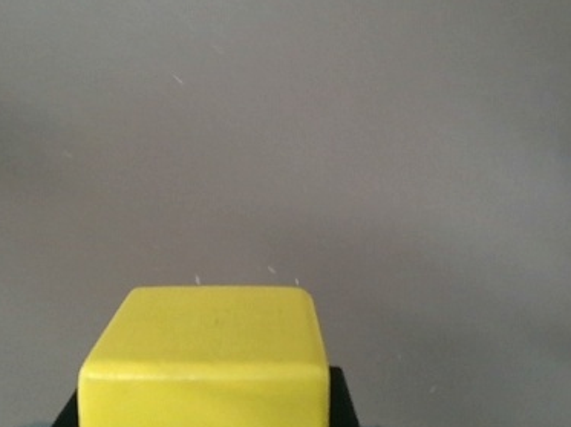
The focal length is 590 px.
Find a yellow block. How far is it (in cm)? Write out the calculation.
Pixel: (202, 380)
Edges: (80, 417), (326, 417)
Apparent size = 326 - 80 = 246 px
Actual size ≈ 5.3 cm
Distance from the camera = focal length * actual size / apparent size = 590 * 5.3 / 246 = 12.7 cm
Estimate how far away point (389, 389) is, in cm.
43.8
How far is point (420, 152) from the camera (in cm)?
40.5
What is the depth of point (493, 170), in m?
0.41
